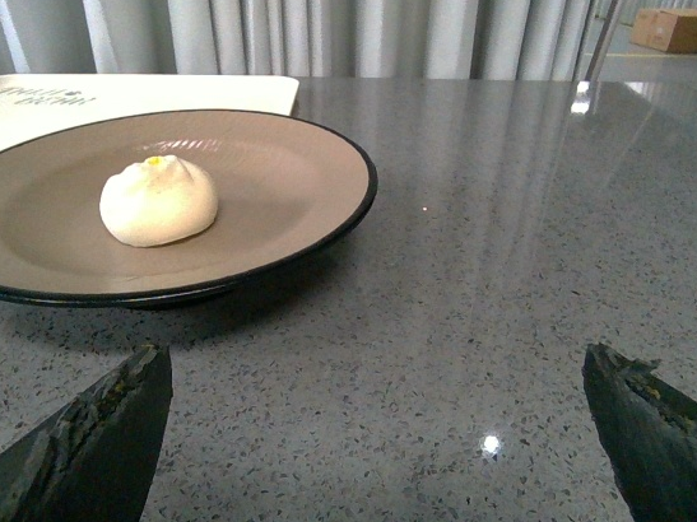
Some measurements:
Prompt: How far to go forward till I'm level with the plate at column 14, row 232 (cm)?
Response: 14.0

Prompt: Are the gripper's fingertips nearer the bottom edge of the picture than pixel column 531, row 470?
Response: no

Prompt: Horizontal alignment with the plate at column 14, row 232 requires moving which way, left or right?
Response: left

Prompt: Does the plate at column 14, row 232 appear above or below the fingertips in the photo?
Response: above

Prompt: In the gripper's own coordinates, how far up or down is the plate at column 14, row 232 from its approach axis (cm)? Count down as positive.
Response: 4.9

